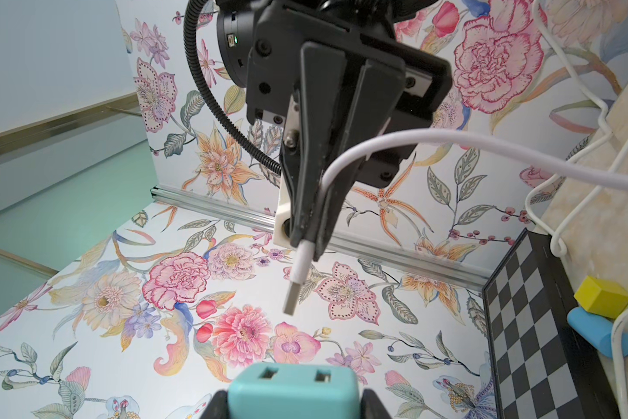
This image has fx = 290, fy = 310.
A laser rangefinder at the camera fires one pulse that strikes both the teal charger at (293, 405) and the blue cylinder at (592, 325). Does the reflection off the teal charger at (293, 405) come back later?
no

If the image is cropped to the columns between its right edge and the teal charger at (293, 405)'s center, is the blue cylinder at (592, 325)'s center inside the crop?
yes

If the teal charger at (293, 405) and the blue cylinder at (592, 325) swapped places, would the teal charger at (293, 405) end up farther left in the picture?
no

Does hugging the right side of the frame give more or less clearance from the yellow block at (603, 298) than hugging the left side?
less

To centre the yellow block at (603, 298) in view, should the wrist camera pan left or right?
right

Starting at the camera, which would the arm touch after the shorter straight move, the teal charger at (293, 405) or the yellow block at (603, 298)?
the teal charger

